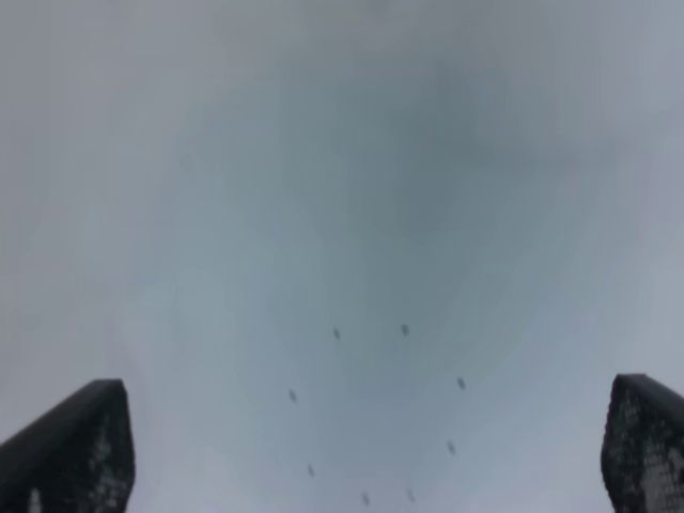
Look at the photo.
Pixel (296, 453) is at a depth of 30.4 cm.
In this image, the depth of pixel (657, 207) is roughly 29.7 cm.
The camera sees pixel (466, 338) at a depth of 30.1 cm.
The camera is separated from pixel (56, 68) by 28.1 cm.
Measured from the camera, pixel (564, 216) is 29.6 cm away.
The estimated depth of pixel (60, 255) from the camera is 29.0 cm.
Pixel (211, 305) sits 29.5 cm from the camera.
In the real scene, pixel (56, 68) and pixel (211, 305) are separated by 12.1 cm, point to point.
